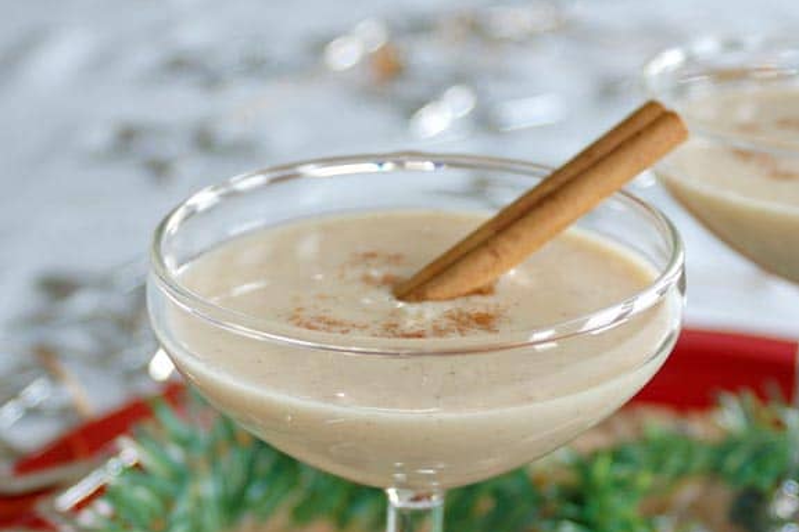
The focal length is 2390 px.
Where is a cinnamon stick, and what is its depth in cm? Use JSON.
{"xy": [550, 207], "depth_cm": 41.5}
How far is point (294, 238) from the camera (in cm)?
43.9
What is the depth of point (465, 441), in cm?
39.9
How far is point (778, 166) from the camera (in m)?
0.492
